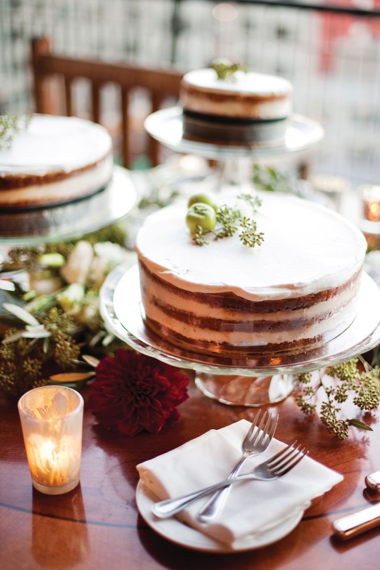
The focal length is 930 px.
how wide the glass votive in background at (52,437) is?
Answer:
5.2 centimeters.
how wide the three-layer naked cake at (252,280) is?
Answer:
22.3 centimeters.
